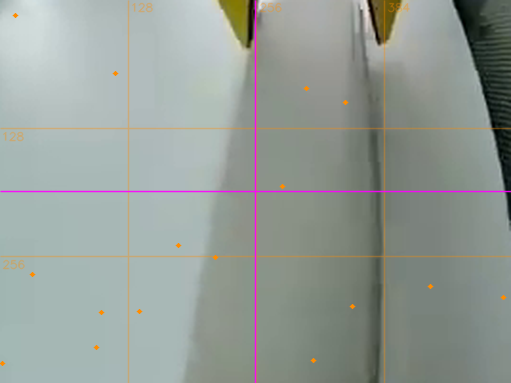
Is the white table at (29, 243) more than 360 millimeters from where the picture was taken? no
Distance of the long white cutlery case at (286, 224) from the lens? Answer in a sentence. Seen from the camera, the long white cutlery case at (286, 224) lies at a depth of 129 millimeters.
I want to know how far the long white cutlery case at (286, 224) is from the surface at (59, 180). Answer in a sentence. The direct distance between the long white cutlery case at (286, 224) and the surface at (59, 180) works out to 147 millimeters.
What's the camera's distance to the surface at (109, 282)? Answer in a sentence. The estimated depth of the surface at (109, 282) from the camera is 166 millimeters.
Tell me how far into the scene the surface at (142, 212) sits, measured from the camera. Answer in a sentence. In camera coordinates, the surface at (142, 212) has a depth of 183 millimeters.
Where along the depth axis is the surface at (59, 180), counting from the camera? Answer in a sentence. The z-distance from the camera to the surface at (59, 180) is 210 millimeters.
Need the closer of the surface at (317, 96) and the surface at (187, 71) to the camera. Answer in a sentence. Of the surface at (317, 96) and the surface at (187, 71), nearest the camera position is the surface at (317, 96).
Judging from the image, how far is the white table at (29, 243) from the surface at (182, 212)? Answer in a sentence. Going straight from the white table at (29, 243) to the surface at (182, 212) covers 90 millimeters.
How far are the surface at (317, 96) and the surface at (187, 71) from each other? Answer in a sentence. Measured in 3D, the distance from the surface at (317, 96) to the surface at (187, 71) is 101 millimeters.
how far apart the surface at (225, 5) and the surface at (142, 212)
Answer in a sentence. Going straight from the surface at (225, 5) to the surface at (142, 212) covers 111 millimeters.
